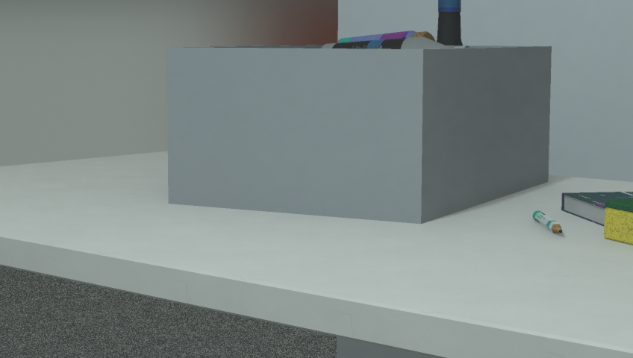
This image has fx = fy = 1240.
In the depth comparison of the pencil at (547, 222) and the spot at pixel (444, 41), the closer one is the pencil at (547, 222).
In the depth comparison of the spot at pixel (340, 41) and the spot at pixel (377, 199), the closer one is the spot at pixel (377, 199).
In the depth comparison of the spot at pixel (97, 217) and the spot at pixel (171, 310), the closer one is the spot at pixel (97, 217).
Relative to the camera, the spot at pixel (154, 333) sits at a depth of four hundred twenty-five centimetres.
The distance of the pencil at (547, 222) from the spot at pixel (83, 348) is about three hundred eight centimetres.
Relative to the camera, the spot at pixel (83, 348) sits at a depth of four hundred five centimetres.
